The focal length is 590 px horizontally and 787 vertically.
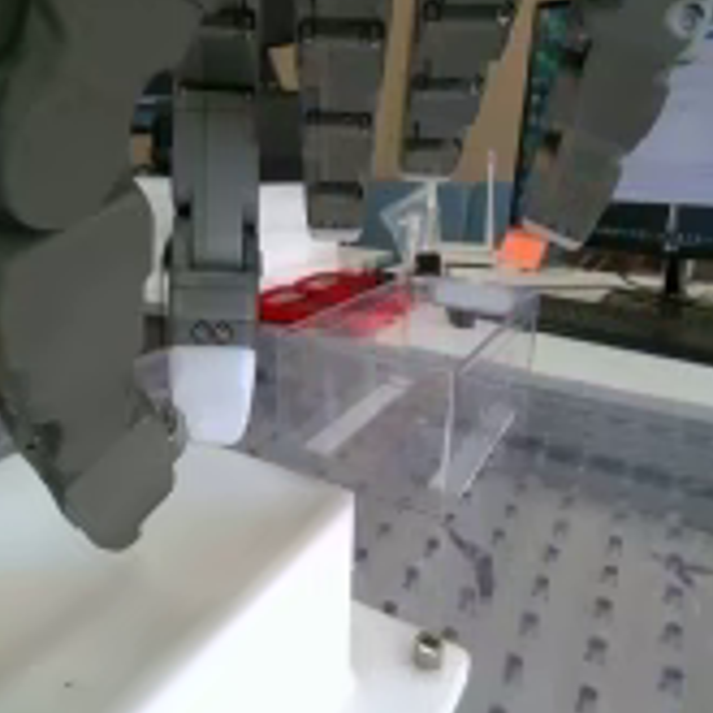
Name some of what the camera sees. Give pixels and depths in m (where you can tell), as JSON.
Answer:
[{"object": "white container", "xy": [330, 555], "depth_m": 0.167}, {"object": "clear box", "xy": [395, 391]}]

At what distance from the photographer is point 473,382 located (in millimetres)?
317

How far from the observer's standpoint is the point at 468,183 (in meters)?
2.796

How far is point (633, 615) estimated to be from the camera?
0.244 meters

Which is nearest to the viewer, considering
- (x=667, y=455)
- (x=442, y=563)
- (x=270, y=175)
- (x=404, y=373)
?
(x=442, y=563)

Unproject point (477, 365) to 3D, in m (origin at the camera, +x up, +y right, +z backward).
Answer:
(-0.004, 0.063, -0.319)

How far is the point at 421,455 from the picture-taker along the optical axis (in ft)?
0.999

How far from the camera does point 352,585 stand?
249 millimetres

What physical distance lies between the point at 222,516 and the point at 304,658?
0.038 m

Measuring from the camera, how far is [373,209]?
2.996 meters

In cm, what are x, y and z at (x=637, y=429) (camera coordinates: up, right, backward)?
(-3.8, 18.9, -41.2)

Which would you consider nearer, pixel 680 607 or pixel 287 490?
pixel 287 490

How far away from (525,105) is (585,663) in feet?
3.449

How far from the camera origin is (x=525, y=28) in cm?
270.1

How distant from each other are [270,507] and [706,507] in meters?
0.263

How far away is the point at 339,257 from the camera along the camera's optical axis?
1560 millimetres

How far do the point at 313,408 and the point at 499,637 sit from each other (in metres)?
0.153

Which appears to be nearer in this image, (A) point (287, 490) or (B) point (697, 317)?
(A) point (287, 490)
